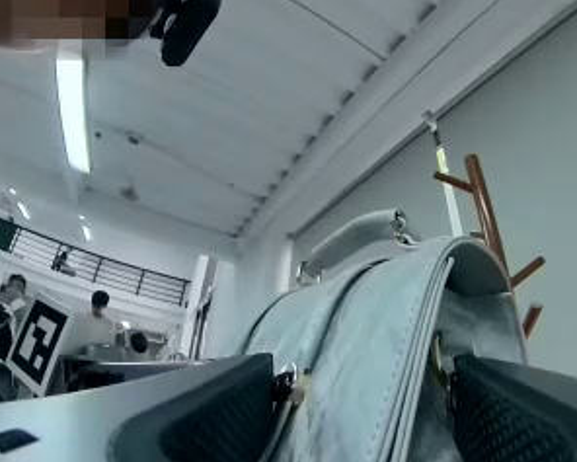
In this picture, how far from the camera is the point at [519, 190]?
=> 2.8 feet
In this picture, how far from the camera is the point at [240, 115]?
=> 6.6 feet
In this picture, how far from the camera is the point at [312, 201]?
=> 7.5 feet
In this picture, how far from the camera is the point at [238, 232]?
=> 11.1 feet
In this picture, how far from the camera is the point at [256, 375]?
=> 0.3 feet
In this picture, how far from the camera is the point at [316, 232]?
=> 7.5 feet
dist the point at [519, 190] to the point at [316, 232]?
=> 5.2 feet
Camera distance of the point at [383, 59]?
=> 4.9 feet
